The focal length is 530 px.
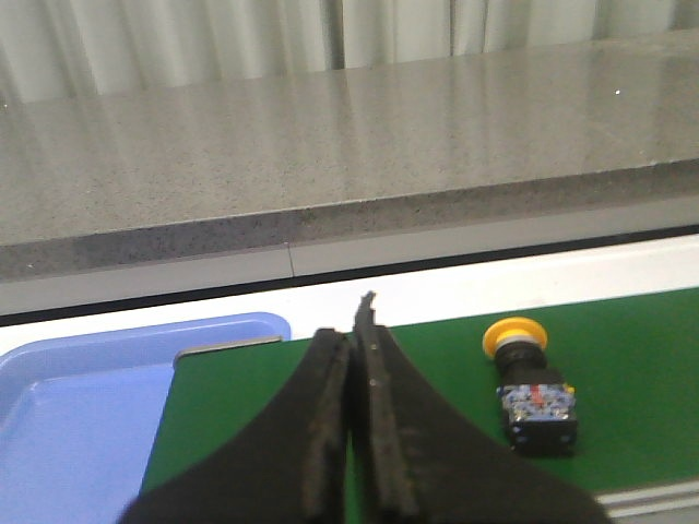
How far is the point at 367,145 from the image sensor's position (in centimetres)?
65.8

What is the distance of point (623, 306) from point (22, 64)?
1.00m

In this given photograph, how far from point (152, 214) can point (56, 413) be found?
0.651ft

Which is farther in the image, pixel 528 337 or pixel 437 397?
pixel 528 337

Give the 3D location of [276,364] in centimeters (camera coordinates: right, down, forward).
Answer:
(-5.1, 8.8, 37.4)

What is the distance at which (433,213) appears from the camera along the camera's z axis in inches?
21.43

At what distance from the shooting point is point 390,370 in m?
0.09

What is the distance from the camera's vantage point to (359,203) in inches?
20.83

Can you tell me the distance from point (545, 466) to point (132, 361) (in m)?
0.35

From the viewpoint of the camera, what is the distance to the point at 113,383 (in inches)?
18.37

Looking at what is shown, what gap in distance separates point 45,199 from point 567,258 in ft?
1.88

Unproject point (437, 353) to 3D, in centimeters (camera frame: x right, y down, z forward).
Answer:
(5.9, 7.9, 36.6)

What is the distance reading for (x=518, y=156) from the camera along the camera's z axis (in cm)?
58.5

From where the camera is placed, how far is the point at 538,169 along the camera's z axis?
0.55m

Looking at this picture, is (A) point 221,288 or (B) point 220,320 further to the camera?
(A) point 221,288

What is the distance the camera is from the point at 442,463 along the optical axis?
2.57 inches

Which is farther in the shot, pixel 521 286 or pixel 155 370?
pixel 521 286

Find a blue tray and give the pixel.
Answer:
(76, 404)
